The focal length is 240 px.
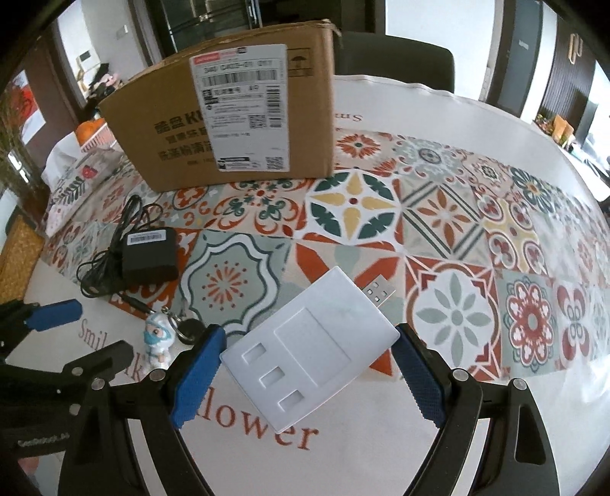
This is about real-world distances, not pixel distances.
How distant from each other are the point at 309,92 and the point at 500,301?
230 mm

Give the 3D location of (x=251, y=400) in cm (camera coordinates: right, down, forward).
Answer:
(-2.6, 6.2, 9.2)

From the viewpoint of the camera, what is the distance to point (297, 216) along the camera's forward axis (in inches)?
8.20

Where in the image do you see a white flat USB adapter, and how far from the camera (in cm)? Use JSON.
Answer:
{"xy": [310, 349], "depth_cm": 10.1}

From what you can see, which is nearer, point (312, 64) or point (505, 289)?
point (312, 64)

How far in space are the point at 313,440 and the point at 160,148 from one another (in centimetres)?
29.0

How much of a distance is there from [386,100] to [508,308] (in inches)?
15.29

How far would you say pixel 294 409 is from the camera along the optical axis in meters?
0.090

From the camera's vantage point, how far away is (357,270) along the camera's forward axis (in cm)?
17.7

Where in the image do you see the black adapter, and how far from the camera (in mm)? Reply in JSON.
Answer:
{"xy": [150, 254], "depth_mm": 165}

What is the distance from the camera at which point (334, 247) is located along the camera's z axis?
0.621 ft

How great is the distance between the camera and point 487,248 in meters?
0.175

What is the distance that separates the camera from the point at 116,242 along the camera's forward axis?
0.166 metres

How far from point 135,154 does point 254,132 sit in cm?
14.7

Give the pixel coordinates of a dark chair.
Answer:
(396, 61)

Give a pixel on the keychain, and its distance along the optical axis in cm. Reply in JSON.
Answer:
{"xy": [158, 342], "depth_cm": 14.0}

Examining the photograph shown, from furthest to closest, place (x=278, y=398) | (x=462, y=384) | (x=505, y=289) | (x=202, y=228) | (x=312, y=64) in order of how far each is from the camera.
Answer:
(x=202, y=228) > (x=505, y=289) > (x=312, y=64) > (x=278, y=398) > (x=462, y=384)

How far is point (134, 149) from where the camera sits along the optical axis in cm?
18.4

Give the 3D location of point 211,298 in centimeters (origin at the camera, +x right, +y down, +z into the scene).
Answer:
(-7.8, 2.8, 17.6)

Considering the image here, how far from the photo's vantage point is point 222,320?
16.7 cm

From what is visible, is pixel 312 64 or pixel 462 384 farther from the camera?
pixel 312 64
